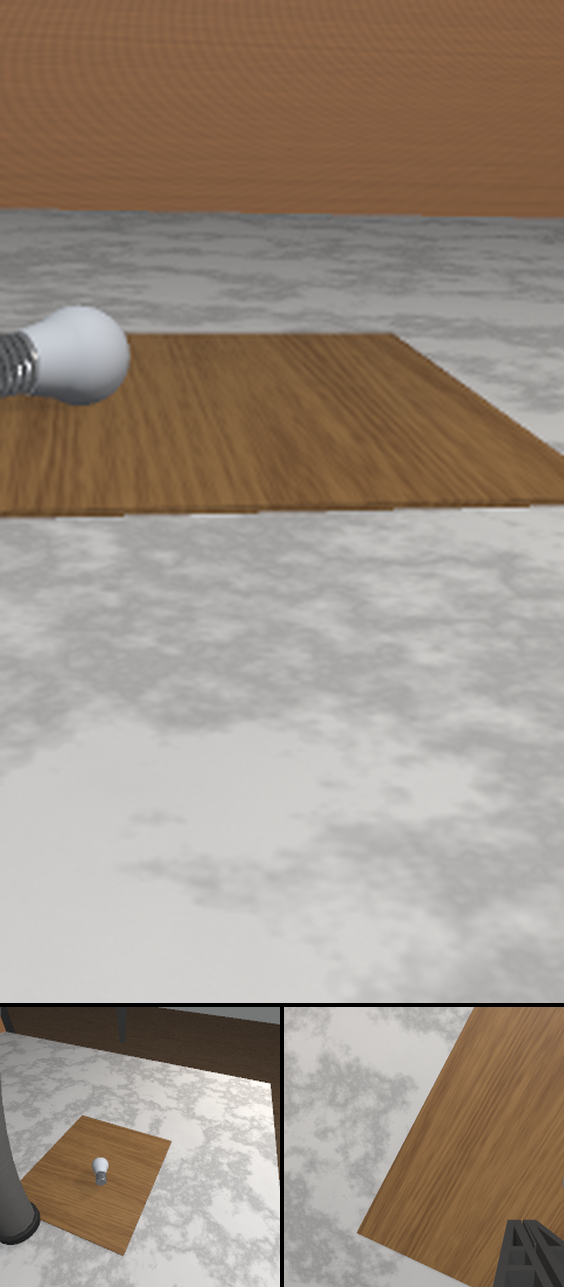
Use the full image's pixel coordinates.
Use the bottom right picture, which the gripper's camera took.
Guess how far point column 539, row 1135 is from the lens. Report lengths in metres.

Roughly 0.436 m

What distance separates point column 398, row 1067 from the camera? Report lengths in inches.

Roughly 16.7 in

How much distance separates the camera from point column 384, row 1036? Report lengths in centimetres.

Roughly 41.6 cm

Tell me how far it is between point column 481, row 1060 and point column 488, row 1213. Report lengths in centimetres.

Roughly 16.3 cm

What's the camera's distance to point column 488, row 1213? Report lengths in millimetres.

Roughly 457 mm

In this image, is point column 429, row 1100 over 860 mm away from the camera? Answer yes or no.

No

